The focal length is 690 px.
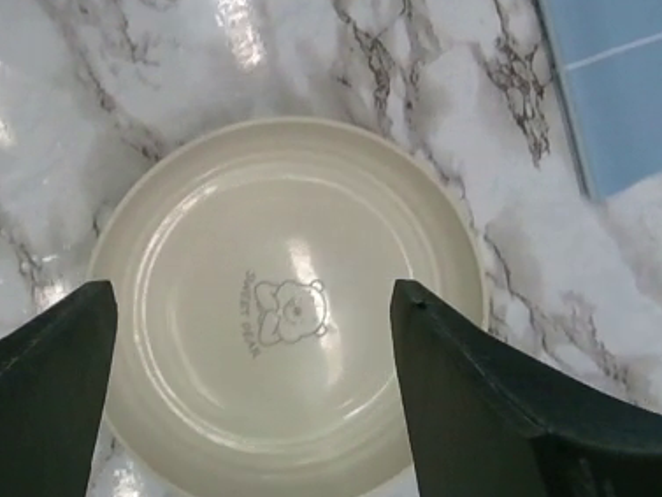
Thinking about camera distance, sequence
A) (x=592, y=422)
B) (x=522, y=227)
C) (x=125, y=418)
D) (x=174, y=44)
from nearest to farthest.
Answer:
(x=592, y=422), (x=174, y=44), (x=125, y=418), (x=522, y=227)

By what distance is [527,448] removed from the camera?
0.071m

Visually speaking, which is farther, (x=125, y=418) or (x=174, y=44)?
(x=125, y=418)

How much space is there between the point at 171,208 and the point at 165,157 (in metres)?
0.025

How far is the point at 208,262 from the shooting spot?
348 millimetres

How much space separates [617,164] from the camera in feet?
1.242

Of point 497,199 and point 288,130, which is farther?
point 497,199

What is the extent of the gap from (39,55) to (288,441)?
23.5 centimetres

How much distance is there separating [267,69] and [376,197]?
8.5 cm

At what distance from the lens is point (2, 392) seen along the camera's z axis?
0.089m

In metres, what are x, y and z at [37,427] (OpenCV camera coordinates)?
(-0.044, 0.027, 0.101)

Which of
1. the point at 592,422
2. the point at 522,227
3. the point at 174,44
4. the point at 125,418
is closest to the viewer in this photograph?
the point at 592,422

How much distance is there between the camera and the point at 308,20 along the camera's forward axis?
0.337 meters

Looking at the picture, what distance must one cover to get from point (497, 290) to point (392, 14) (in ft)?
0.514

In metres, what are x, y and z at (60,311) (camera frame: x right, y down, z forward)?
(-0.049, 0.012, 0.123)

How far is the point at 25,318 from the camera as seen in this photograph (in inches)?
13.23

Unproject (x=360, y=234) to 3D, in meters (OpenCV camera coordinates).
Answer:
(0.015, -0.008, 0.360)

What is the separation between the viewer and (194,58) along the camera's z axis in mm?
329

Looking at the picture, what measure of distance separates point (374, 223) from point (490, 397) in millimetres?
275

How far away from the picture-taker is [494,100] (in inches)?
14.27

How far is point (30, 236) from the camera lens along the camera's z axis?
1.081 feet

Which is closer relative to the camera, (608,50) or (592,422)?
(592,422)

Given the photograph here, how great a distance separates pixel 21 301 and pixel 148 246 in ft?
0.224
